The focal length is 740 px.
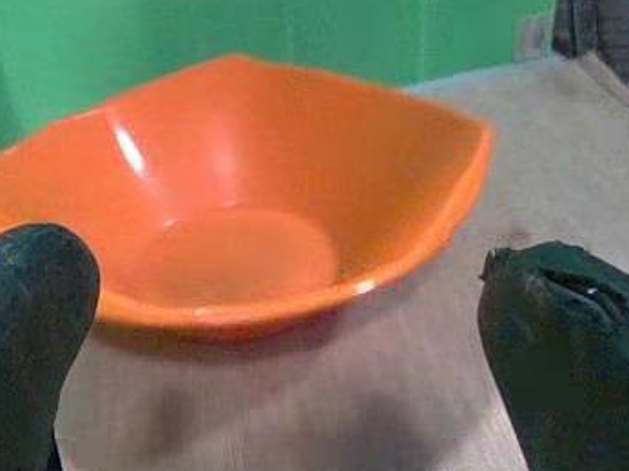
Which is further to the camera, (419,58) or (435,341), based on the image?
(419,58)

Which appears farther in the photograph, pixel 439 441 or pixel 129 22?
pixel 129 22

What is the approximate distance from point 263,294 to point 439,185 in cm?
8.2

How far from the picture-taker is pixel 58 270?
0.287 feet

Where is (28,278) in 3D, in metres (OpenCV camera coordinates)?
(-0.032, 0.005, 0.079)

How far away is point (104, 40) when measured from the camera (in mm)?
390

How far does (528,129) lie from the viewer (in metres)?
0.410

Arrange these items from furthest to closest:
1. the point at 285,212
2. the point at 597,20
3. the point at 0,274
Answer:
the point at 597,20, the point at 285,212, the point at 0,274

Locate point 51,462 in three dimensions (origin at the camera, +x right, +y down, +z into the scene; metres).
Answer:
(-0.031, 0.027, 0.086)

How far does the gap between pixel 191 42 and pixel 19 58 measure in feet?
0.311

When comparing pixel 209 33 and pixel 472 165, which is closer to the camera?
pixel 472 165

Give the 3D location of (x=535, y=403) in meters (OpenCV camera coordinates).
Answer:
(0.026, 0.020, 0.091)

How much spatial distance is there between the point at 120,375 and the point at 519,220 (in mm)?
188

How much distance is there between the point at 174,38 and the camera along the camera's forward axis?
0.402 meters

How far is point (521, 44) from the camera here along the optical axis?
0.468 m

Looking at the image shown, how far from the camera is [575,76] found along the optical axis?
456 mm

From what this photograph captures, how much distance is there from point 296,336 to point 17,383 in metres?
0.215

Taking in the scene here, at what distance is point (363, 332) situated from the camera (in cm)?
28.5

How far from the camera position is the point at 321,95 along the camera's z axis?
13.78 inches

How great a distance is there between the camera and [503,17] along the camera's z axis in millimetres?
454

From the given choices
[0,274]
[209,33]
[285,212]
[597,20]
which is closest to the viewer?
[0,274]

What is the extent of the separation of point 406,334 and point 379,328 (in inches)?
0.41

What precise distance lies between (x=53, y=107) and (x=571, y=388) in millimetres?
376
